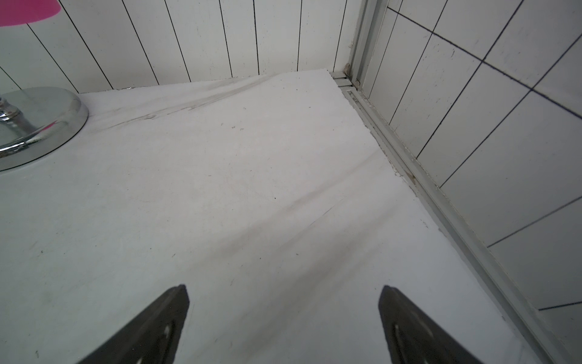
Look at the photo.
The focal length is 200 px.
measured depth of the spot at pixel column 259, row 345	14.3 cm
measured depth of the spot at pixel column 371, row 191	23.0 cm
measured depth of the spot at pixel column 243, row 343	14.4 cm
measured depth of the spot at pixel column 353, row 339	14.6 cm
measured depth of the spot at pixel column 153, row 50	35.0 cm
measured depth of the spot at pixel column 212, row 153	26.5 cm
